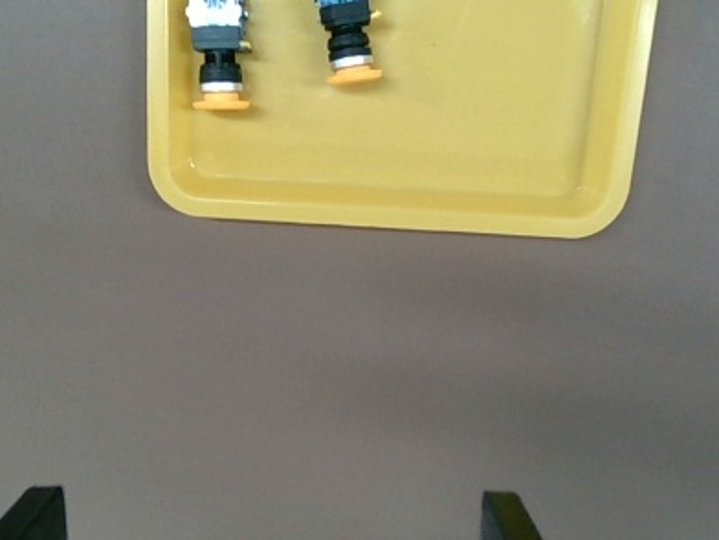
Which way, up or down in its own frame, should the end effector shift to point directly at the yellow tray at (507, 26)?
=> For pointing at the yellow tray at (507, 26), the required vertical shift in the tool frame is up.
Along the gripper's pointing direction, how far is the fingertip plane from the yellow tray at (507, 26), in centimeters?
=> 34.9 centimeters.
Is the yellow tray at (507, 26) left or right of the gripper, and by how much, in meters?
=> For the yellow tray at (507, 26): 0.139 meters to the right.
